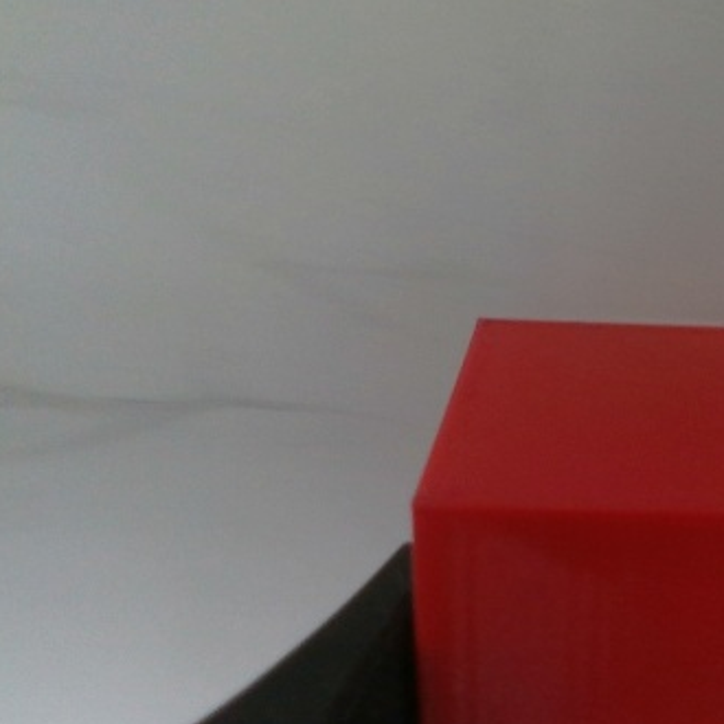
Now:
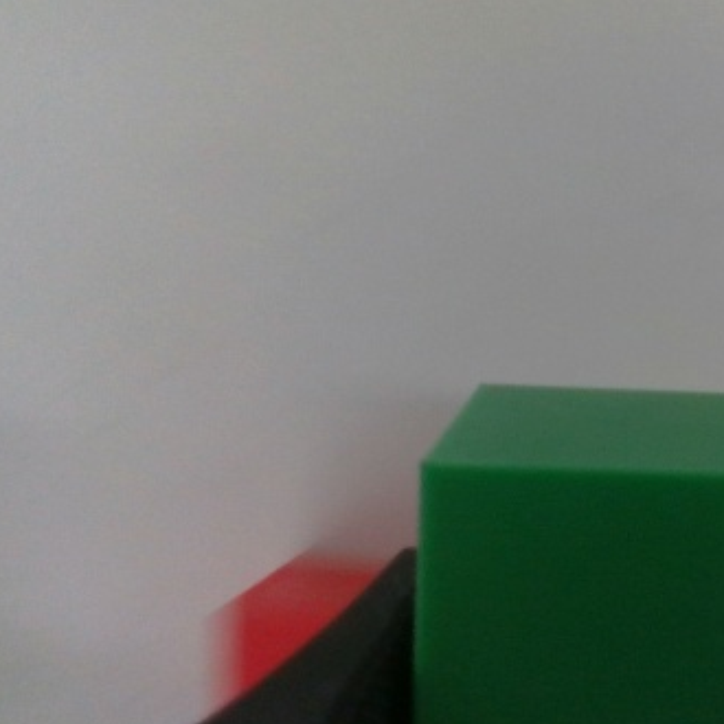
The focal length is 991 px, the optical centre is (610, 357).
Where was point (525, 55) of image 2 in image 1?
out of view
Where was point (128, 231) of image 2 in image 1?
out of view
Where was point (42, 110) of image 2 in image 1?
out of view
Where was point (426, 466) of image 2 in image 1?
moved
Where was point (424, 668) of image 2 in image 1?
on the gripper
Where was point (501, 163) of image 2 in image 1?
out of view
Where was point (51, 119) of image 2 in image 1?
out of view
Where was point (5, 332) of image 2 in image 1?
out of view
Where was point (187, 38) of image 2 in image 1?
out of view
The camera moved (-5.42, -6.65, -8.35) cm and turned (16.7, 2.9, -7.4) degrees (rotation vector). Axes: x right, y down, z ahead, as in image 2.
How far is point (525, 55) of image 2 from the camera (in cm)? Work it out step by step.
Same point in image 1: out of view, so can't triangulate
Depth by eye ≈ 25.3 cm
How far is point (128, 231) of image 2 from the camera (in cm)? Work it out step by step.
Same point in image 1: out of view, so can't triangulate
Depth by eye ≈ 25.2 cm
